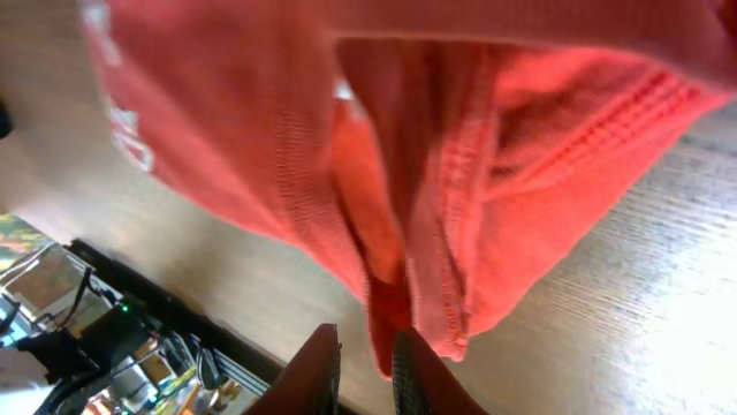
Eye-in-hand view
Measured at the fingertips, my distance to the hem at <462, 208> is 7.0 centimetres.
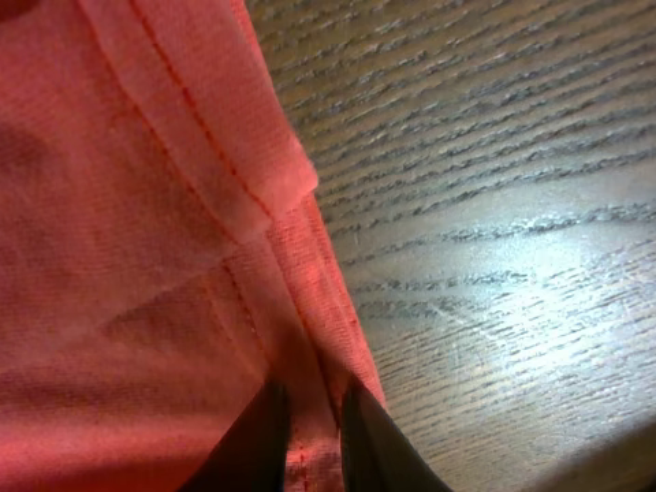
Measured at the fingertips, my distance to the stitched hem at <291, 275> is 3.2 centimetres.
